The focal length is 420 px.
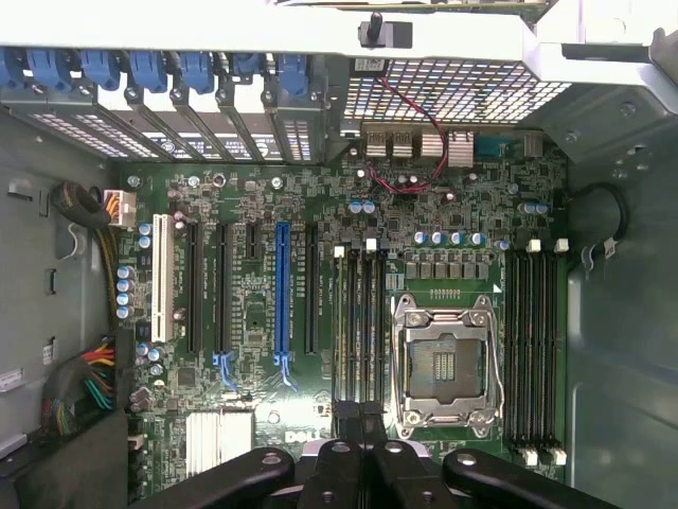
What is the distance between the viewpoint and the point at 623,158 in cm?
23.4

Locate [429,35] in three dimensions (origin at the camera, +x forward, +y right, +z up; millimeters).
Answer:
(151, 33, 81)

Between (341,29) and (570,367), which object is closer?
(341,29)

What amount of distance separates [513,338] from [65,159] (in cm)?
31.6

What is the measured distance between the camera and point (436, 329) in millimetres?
295

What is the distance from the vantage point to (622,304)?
255 millimetres

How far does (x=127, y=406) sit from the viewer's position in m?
0.287

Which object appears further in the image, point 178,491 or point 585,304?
point 585,304

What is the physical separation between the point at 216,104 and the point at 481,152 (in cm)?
19.2

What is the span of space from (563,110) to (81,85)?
0.244 metres

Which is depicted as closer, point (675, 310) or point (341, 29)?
point (341, 29)

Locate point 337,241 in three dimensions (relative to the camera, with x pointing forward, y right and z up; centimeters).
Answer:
(30.0, -0.1, 1.3)

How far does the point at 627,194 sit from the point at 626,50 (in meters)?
0.106

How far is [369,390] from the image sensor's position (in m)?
0.298

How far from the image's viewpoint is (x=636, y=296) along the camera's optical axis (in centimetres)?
24.4

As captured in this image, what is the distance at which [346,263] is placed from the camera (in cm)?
29.8

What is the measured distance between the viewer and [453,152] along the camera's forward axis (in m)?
0.275

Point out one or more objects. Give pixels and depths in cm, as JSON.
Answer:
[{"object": "CPU socket", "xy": [444, 361], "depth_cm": 30.0}, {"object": "ram", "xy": [340, 319], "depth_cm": 29.9}]
